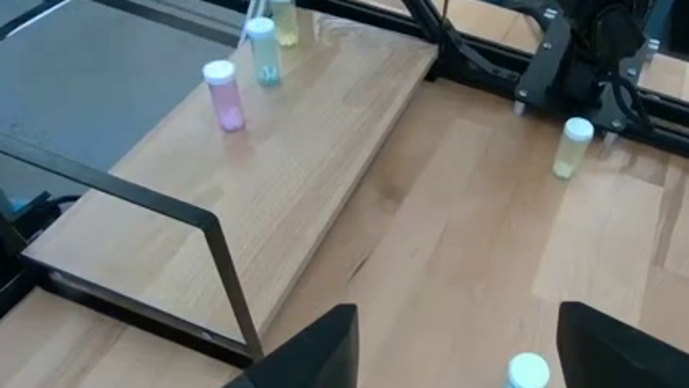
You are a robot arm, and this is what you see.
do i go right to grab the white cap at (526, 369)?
yes

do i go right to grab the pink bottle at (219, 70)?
no

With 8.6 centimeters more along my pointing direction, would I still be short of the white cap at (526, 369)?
yes

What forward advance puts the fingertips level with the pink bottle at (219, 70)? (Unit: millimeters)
374 millimeters.

